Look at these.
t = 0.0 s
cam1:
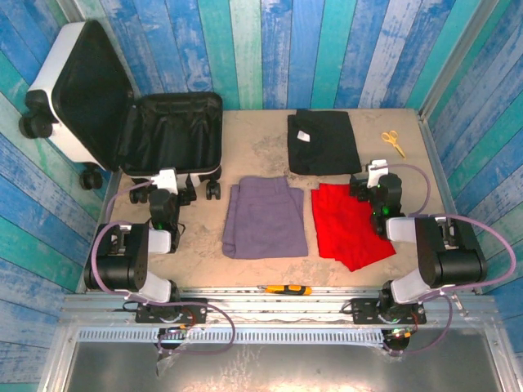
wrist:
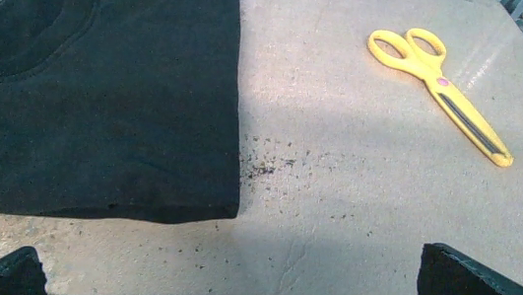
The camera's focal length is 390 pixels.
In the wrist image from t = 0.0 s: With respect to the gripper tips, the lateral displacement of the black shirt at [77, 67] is 9 cm to the left.
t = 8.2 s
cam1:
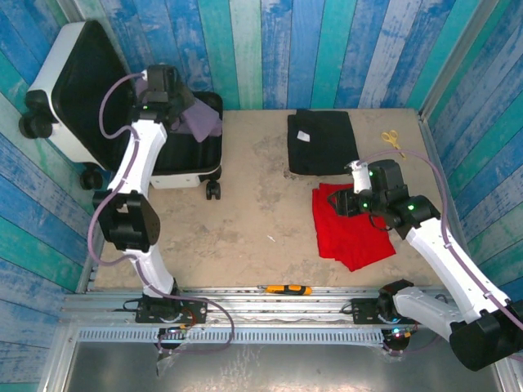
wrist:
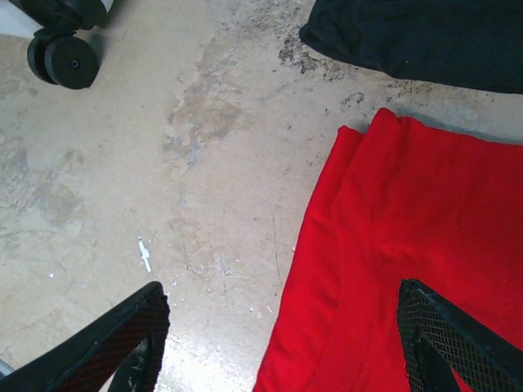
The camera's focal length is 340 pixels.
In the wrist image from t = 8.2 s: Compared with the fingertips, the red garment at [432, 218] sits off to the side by 11 cm to the right.
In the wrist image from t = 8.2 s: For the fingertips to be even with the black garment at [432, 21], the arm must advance 25 cm.
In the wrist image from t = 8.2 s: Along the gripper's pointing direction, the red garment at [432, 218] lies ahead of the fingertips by 14 cm.
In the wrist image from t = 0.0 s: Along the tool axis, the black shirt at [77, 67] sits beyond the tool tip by 15 cm.
